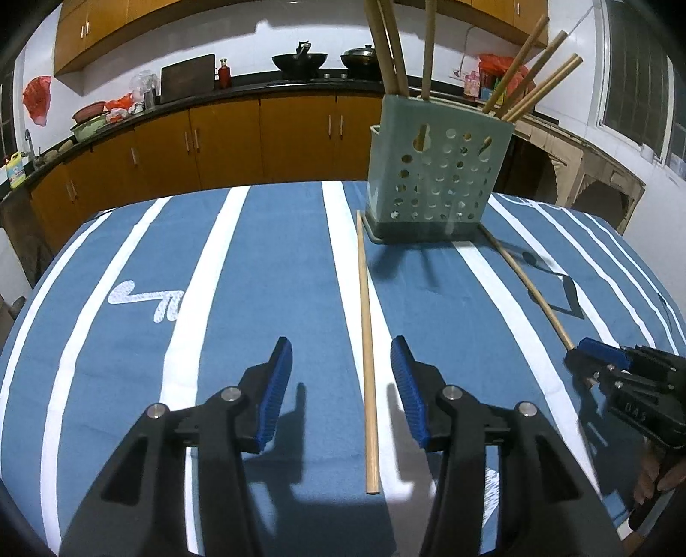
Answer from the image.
distant one of the spot at pixel [329, 345], the spot at pixel [516, 174]: The spot at pixel [516, 174].
farther from viewpoint the spot at pixel [359, 274] vs the spot at pixel [458, 383]: The spot at pixel [359, 274].
camera proximity the spot at pixel [439, 281] vs the spot at pixel [511, 340]: The spot at pixel [511, 340].
